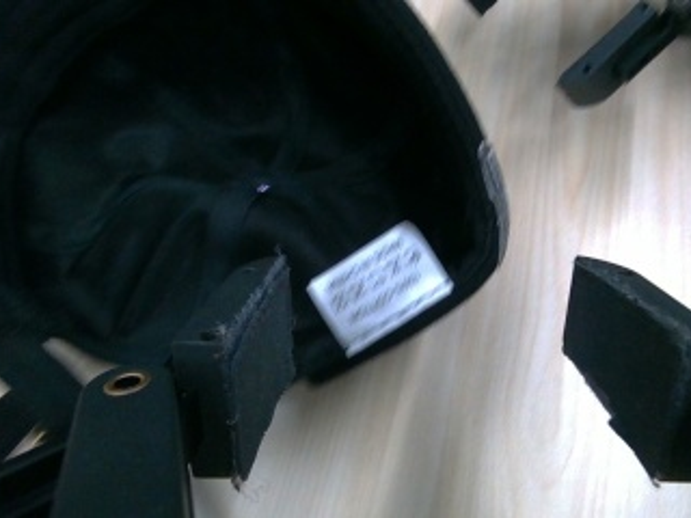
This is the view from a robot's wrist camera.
> Can you see a white label?
Yes.
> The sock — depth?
I can't see the sock here.
